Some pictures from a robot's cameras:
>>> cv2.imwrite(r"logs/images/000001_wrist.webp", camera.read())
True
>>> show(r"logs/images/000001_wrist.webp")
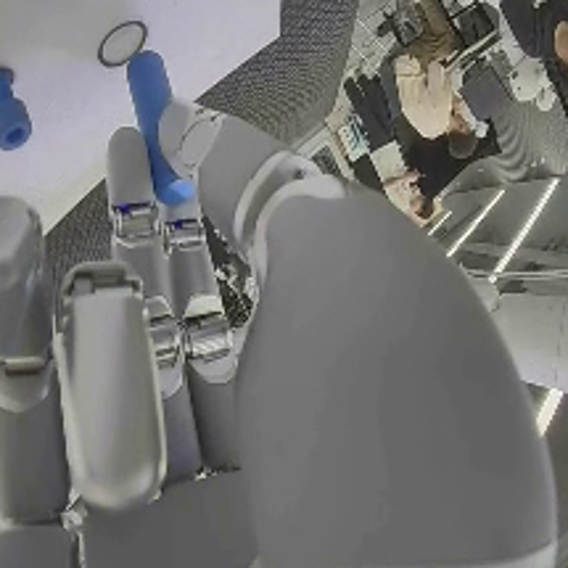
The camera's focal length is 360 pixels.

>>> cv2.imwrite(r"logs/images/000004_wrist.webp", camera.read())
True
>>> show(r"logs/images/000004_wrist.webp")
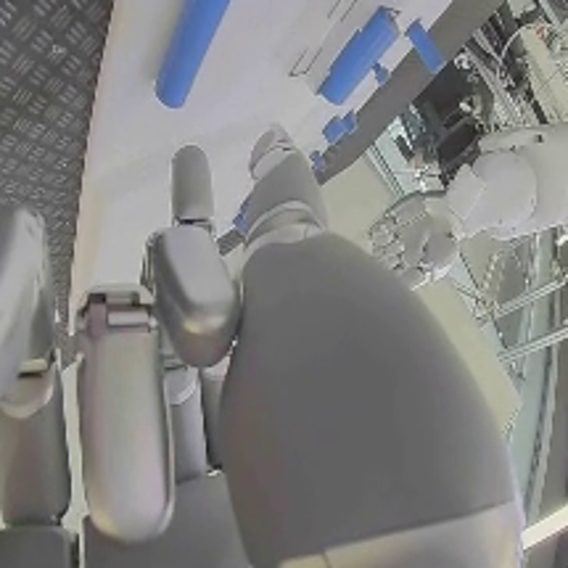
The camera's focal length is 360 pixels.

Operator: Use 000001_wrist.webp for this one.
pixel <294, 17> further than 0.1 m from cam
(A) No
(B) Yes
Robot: (B) Yes
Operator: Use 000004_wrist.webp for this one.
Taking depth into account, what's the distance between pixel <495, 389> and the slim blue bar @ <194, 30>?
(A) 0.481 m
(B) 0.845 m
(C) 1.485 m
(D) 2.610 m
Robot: (C) 1.485 m
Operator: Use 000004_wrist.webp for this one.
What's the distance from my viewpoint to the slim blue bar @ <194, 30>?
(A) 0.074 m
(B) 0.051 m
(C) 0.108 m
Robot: (C) 0.108 m
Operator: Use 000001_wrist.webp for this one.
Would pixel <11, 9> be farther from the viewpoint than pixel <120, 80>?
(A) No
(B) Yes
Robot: (A) No
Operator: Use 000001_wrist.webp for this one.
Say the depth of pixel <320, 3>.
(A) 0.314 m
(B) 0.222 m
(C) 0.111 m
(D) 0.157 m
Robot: (B) 0.222 m
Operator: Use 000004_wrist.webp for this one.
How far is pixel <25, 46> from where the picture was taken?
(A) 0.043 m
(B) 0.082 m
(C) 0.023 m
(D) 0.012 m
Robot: (B) 0.082 m
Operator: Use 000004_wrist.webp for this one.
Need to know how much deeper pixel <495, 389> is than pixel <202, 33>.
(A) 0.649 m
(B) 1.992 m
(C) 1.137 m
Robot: (C) 1.137 m
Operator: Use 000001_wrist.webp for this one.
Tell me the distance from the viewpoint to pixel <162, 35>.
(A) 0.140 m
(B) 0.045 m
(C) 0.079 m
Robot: (A) 0.140 m
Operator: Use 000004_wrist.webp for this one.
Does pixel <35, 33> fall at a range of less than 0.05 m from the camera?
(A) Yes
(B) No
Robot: (B) No
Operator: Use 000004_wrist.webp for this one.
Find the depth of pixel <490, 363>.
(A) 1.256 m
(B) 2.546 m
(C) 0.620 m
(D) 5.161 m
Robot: (A) 1.256 m
